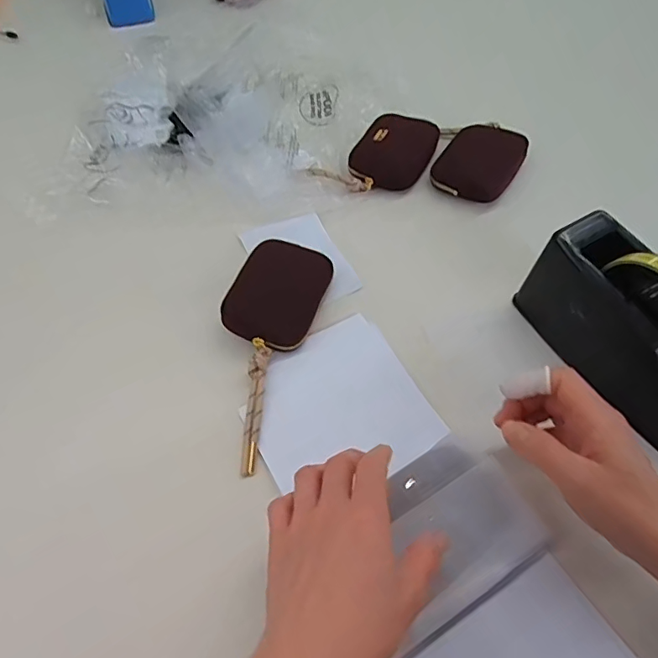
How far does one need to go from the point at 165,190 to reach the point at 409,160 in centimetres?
27.5

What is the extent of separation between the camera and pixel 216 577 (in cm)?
39.0

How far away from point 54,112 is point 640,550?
0.77 m

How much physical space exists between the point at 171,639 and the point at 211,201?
40.7 cm

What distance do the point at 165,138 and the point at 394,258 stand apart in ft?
1.07

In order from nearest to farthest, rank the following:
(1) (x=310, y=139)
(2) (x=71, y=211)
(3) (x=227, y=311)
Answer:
(3) (x=227, y=311)
(2) (x=71, y=211)
(1) (x=310, y=139)

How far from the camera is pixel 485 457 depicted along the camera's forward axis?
0.36 m

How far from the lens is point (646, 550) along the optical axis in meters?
0.29

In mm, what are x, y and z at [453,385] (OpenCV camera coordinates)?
(106, 48, 424)

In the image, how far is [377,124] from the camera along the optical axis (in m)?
0.58

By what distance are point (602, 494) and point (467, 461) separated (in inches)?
3.53

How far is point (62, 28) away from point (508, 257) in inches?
30.17

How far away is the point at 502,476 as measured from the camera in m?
0.35

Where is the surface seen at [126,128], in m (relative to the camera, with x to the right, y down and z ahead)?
(-0.255, -0.251, 0.625)

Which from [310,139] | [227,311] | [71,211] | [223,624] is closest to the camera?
[223,624]

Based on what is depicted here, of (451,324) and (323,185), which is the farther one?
(323,185)

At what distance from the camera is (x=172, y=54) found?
692mm

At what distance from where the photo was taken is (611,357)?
38.7 cm

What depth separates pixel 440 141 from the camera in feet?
1.94

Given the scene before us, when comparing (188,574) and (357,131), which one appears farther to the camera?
(357,131)

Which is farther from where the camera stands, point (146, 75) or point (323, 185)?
point (146, 75)

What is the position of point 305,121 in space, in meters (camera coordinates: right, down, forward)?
(-0.029, -0.259, 0.620)

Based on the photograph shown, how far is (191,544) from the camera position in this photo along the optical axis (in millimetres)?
398
